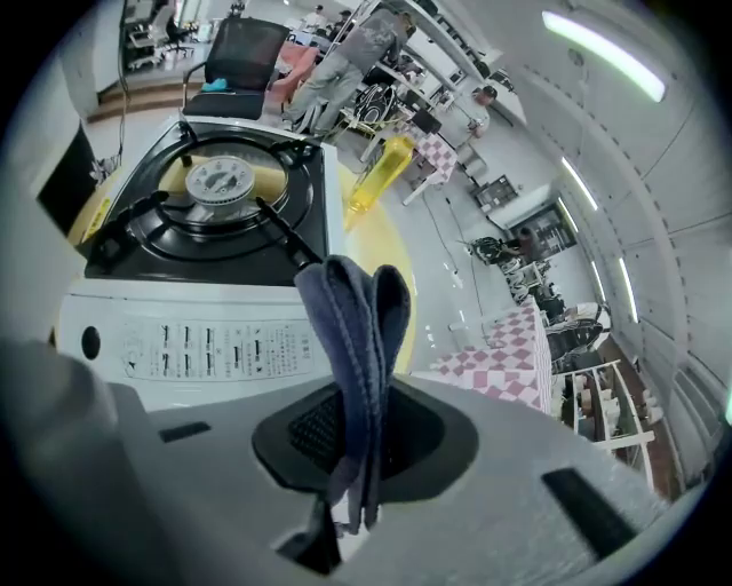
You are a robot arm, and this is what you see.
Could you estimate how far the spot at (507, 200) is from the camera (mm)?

I'd say 4030 millimeters.

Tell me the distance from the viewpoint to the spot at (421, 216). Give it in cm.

Roughly 206.0 centimeters from the viewpoint.

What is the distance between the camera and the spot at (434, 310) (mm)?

Around 1564 millimeters.

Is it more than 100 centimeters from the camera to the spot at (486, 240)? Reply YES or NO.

YES

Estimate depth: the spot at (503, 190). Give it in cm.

Close to 402.8 centimeters.

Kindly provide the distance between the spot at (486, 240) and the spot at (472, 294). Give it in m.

It's about 1.196 meters.

